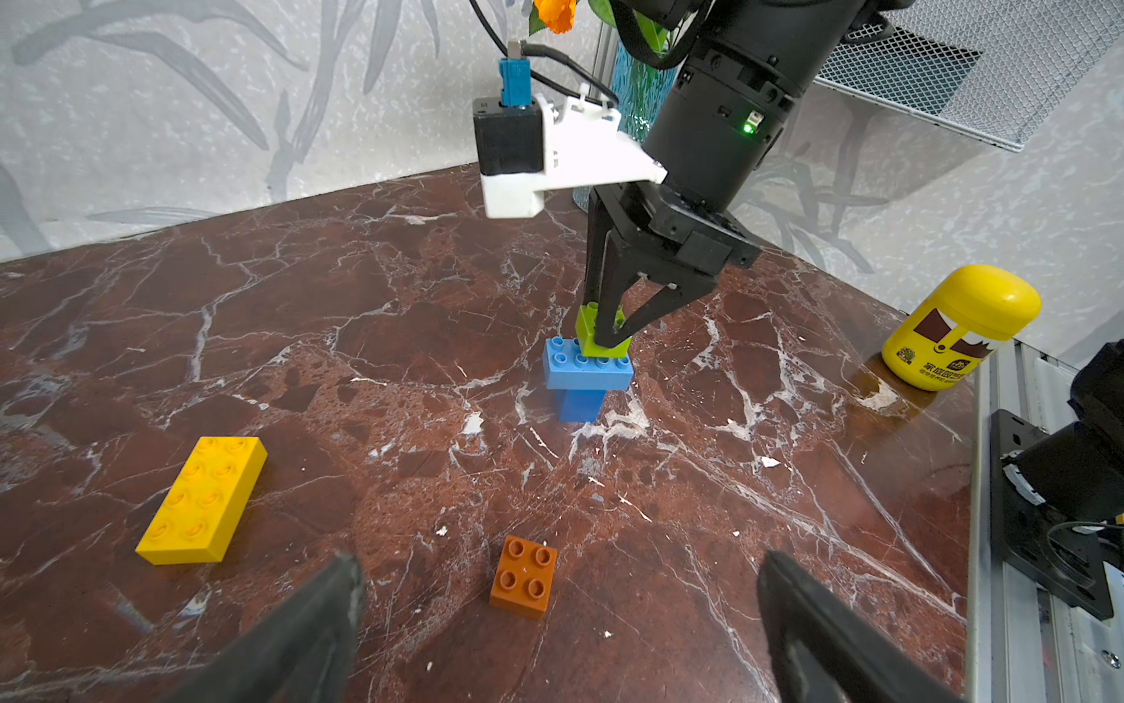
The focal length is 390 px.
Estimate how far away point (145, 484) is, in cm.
23.9
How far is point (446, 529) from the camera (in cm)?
25.1
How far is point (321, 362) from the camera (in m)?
0.320
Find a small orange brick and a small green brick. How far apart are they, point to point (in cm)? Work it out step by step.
Small orange brick: at (524, 574), depth ≈ 22.4 cm
Small green brick: at (599, 352), depth ≈ 27.7 cm
Offset in the image plane ≈ 12.7 cm
Depth offset = 27.7 − 22.4 = 5.3 cm
Distance = √(offset in the image plane² + depth offset²) = √(12.7² + 5.3²) = 13.8 cm
